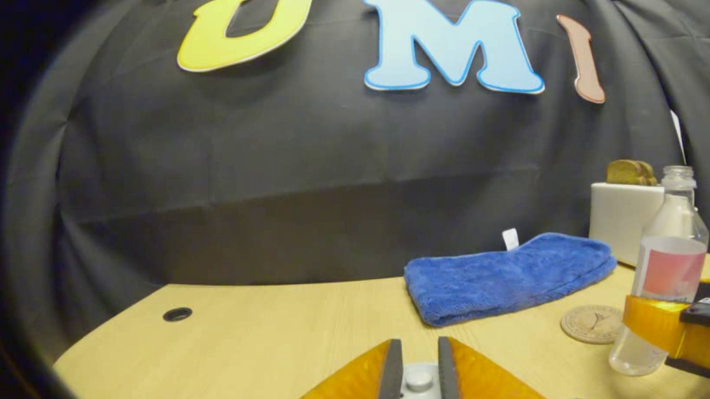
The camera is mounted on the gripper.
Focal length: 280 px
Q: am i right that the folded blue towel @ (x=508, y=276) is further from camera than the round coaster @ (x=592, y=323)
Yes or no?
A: Yes
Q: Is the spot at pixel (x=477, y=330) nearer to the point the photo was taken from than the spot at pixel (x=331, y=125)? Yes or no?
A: Yes
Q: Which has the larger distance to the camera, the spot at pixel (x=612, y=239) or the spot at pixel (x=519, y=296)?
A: The spot at pixel (x=612, y=239)
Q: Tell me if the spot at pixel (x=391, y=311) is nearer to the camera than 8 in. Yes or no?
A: No
